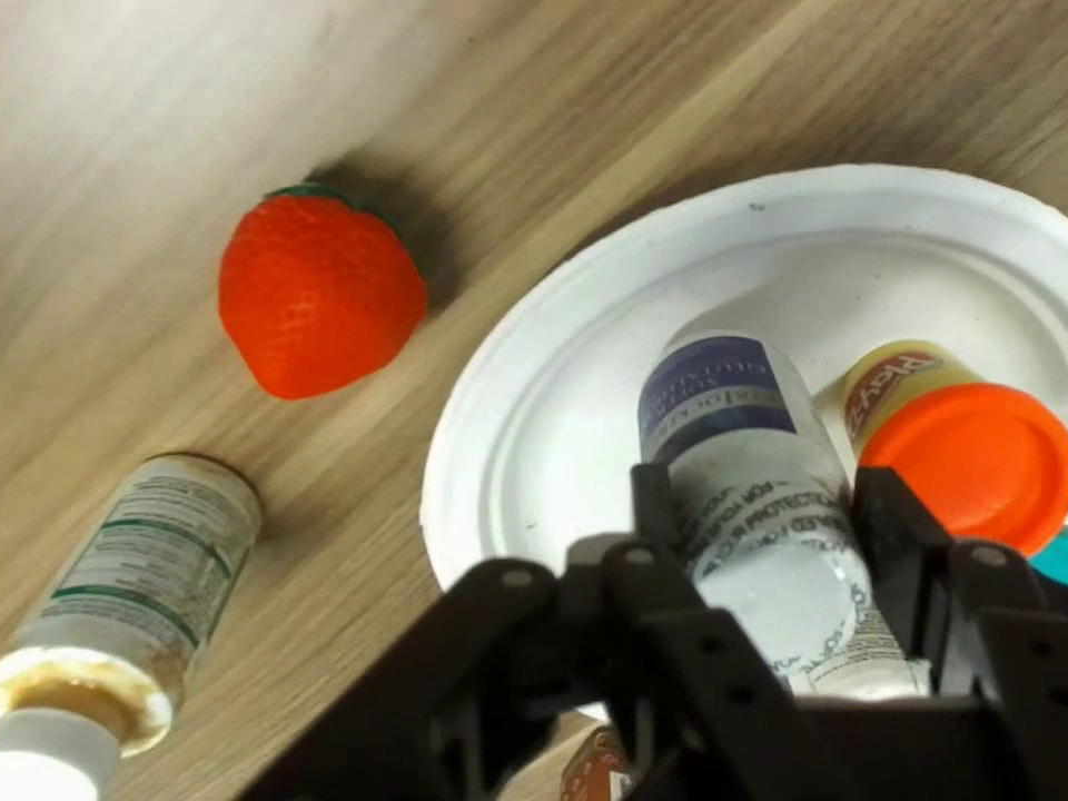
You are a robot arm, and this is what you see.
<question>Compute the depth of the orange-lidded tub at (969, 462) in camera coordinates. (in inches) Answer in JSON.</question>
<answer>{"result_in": 7.3}</answer>
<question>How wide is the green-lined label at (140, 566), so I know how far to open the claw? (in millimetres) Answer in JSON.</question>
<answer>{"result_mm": 39}</answer>
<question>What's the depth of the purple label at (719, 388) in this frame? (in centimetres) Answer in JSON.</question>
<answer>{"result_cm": 18.7}</answer>
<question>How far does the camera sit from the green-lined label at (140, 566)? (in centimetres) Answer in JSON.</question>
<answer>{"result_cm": 20.6}</answer>
